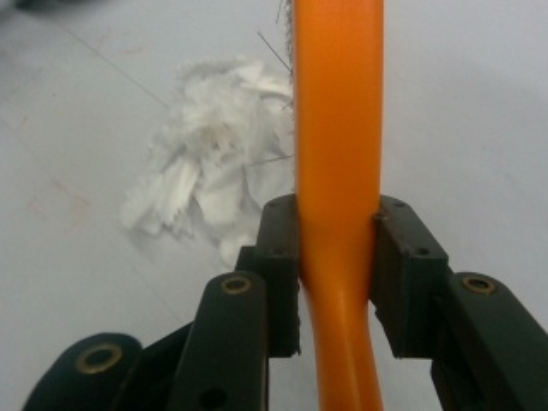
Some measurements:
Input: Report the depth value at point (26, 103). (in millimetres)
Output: 316 mm
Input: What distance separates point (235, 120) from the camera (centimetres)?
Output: 25.7 cm
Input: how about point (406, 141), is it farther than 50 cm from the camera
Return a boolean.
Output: false
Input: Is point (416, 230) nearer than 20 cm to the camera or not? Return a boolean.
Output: true
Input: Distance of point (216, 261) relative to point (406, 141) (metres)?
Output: 0.132 m
